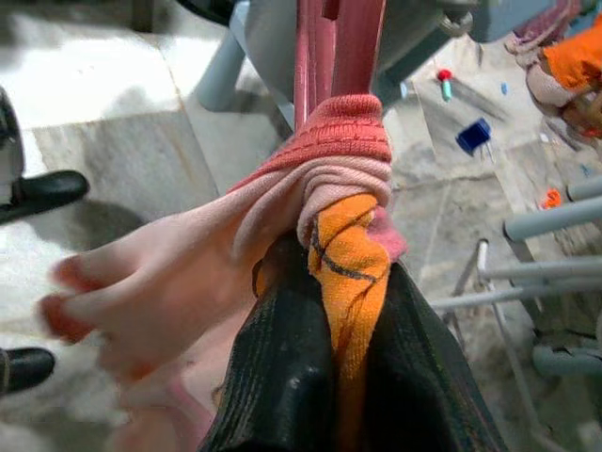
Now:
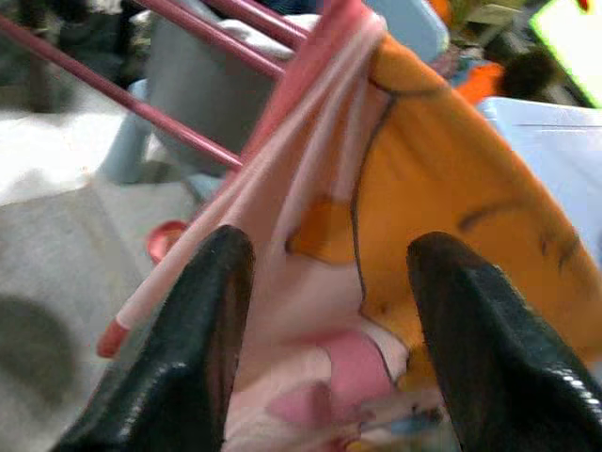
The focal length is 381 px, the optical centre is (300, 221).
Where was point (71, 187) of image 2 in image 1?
[167, 108]
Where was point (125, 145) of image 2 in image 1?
[220, 70]
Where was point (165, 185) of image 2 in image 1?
[250, 117]
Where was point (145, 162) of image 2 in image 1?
[234, 91]
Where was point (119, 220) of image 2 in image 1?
[207, 146]
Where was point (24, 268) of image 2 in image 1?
[124, 180]
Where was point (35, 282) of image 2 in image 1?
[132, 194]
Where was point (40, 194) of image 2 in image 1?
[140, 112]
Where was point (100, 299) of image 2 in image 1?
hidden
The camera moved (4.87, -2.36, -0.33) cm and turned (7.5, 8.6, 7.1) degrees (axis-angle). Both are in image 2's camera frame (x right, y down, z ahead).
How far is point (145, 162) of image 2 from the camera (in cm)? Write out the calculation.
Match in image 1: (234, 91)
Lens distortion: small
With the camera's turn undone = (234, 91) rotated by (-7.5, -8.6, -7.1) degrees = (164, 153)
Disparity in x = 164 - 145 = 19 px
Pixels from centre = 164 - 300 = -136 px
Depth = (focal length * move right - pixels from centre * move ahead) / disparity = (381 * 4.87 - (-136) * (-0.33)) / 19 = (1855.47 - 44.88) / 19 = 1810.59 / 19 = 95.3 cm
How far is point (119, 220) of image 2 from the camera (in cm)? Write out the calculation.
Match in image 1: (207, 146)
Lens distortion: small
With the camera's turn undone = (207, 146) rotated by (-7.5, -8.6, -7.1) degrees = (140, 210)
Disparity in x = 140 - 119 = 21 px
Pixels from centre = 140 - 300 = -160 px
Depth = (focal length * move right - pixels from centre * move ahead) / disparity = (381 * 4.87 - (-160) * (-0.33)) / 21 = (1855.47 - 52.8) / 21 = 1802.67 / 21 = 85.8 cm
